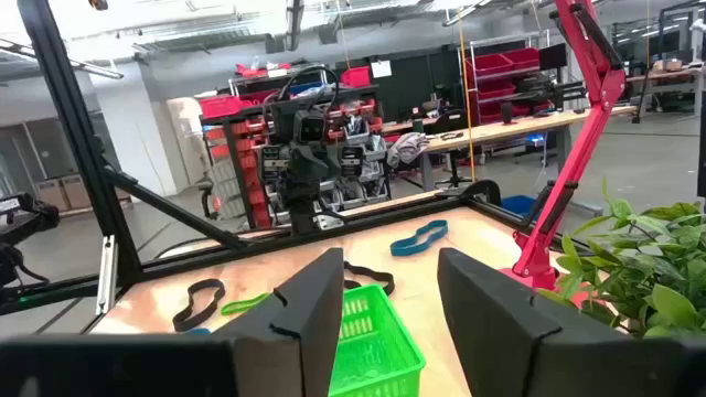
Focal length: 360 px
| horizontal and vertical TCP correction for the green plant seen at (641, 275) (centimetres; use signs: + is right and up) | [17.4, -7.0] |
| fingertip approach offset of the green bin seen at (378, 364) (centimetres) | 18.7 |
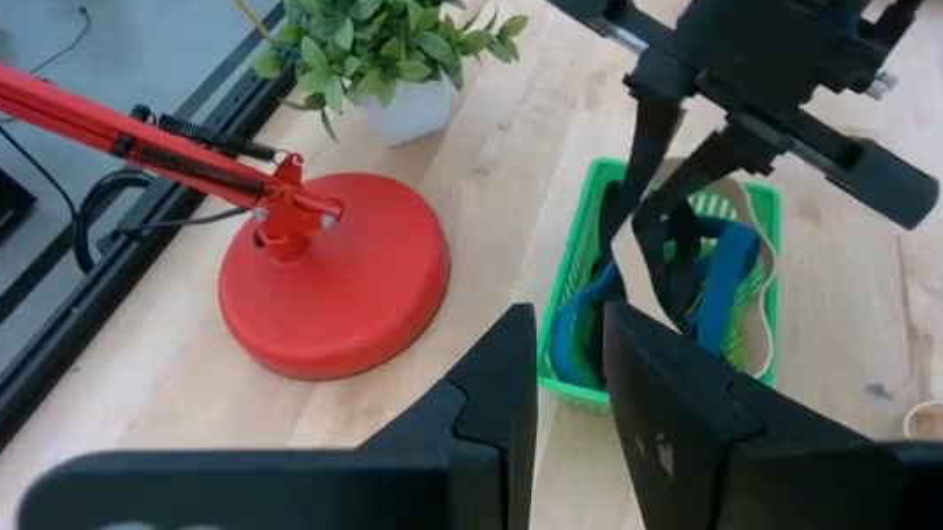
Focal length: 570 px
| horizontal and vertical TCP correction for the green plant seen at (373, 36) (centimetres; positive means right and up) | [-9.6, 4.3] |
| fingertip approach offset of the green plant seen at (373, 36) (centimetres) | 26.8 |
